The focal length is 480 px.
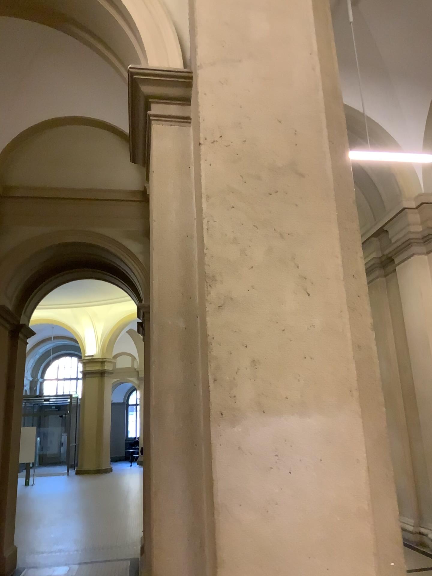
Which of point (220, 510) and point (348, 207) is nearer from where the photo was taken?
point (220, 510)

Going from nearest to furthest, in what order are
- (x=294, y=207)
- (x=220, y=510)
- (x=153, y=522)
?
(x=220, y=510) < (x=153, y=522) < (x=294, y=207)

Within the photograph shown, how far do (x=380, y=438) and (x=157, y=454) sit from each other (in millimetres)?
807

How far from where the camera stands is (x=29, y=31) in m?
2.80

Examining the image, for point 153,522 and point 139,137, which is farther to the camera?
point 139,137

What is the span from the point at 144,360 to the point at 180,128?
102 cm

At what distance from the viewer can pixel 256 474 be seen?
156 cm

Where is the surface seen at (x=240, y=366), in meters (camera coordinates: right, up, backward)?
(0.09, -0.29, -1.65)

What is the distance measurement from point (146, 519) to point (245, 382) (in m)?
0.61

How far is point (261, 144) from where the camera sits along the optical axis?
1924 millimetres

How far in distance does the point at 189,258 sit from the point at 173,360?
1.37 feet

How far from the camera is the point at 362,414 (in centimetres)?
175

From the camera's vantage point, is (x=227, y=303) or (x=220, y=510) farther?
(x=227, y=303)

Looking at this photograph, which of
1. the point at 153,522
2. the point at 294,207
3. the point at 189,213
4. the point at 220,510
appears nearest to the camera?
the point at 220,510

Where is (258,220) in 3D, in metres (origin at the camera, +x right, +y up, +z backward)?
(0.17, 0.23, -1.83)

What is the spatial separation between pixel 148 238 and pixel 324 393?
2.97ft

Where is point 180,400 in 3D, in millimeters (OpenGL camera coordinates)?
(-130, -440, -1778)

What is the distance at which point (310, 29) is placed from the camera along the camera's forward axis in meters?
2.16

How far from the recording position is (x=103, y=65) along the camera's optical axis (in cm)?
283

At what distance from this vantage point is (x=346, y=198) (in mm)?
2045

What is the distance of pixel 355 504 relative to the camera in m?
1.58

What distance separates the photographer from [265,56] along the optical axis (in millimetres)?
2051

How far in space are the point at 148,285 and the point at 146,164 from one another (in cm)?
53
